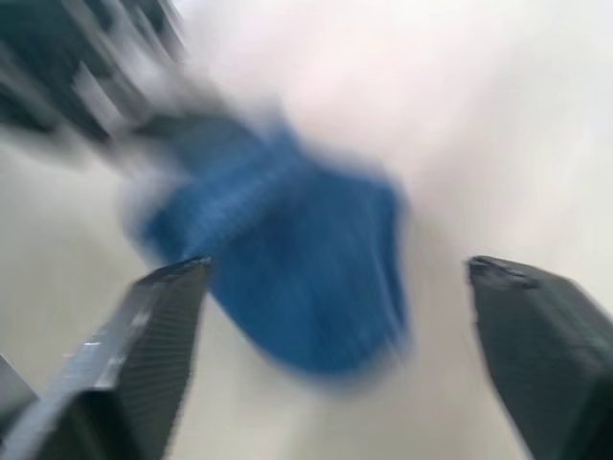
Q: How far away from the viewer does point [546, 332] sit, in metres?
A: Roughly 0.066 metres
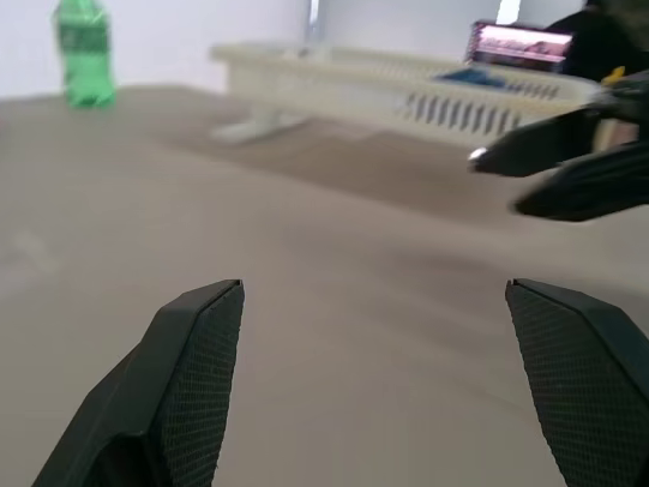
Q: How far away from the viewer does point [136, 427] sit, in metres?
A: Roughly 0.058 metres
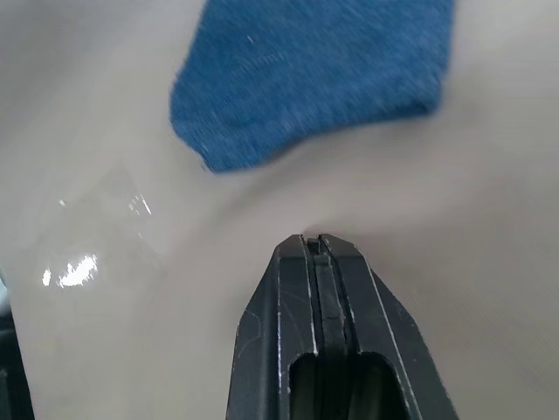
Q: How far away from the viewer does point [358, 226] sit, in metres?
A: Roughly 0.096 metres
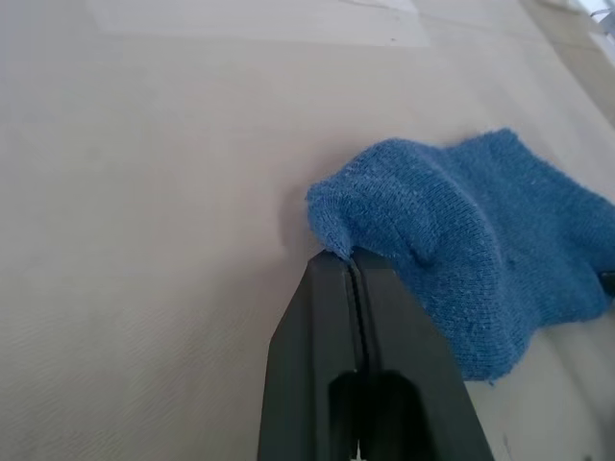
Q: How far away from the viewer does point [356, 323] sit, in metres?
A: Roughly 0.069 metres
